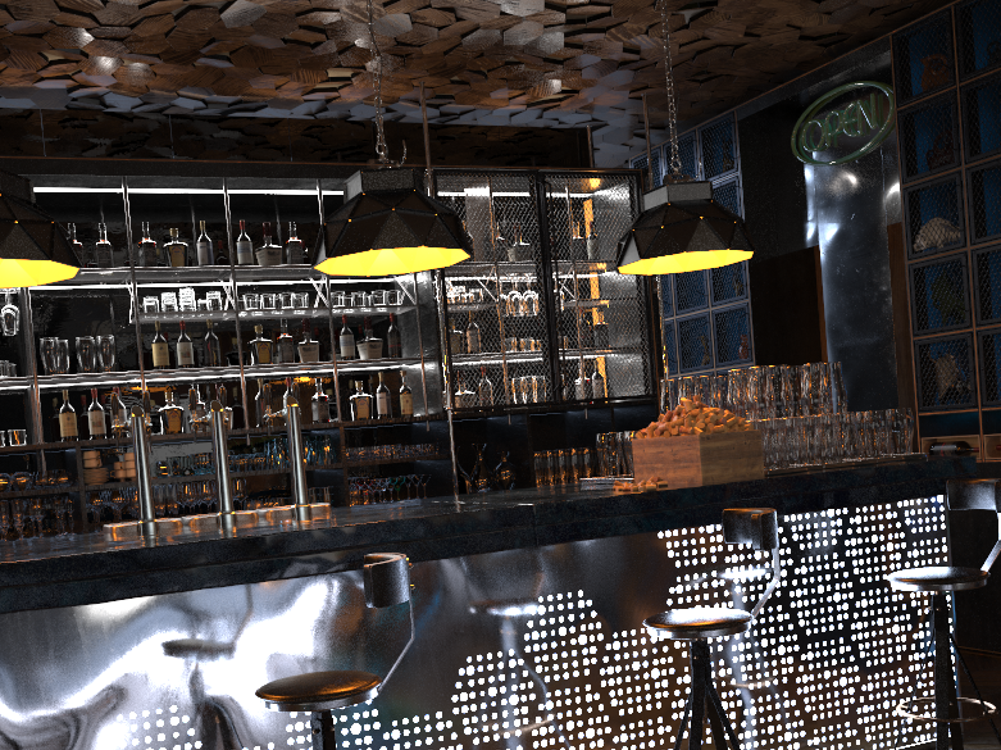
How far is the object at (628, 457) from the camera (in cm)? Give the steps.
Endpoints: (627, 431), (627, 475)
Real span ≈ 18.7 cm
Span in pixels = 475 - 431 = 44 px
Focal length ≈ 1140 px
Distance from the camera = focal length * real span / span in pixels = 1140 * 18.7 / 44 = 484.5 cm
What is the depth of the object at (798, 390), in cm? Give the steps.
Endpoints: (799, 365), (800, 416)
Real span ≈ 21.1 cm
Span in pixels = sqrt((800 - 799)^2 + (416 - 365)^2) = 51 px
Distance from the camera = focal length * real span / span in pixels = 1140 * 21.1 / 51 = 471.6 cm
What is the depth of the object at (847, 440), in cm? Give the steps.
Endpoints: (847, 412), (849, 461)
Real span ≈ 19.9 cm
Span in pixels = sqrt((849 - 847)^2 + (461 - 412)^2) = 49 px
Distance from the camera = focal length * real span / span in pixels = 1140 * 19.9 / 49 = 463.0 cm
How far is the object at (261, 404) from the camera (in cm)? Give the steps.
Endpoints: (261, 381), (263, 427)
Real span ≈ 26.7 cm
Span in pixels = sqrt((263 - 261)^2 + (427 - 381)^2) = 46 px
Distance from the camera = focal length * real span / span in pixels = 1140 * 26.7 / 46 = 661.7 cm
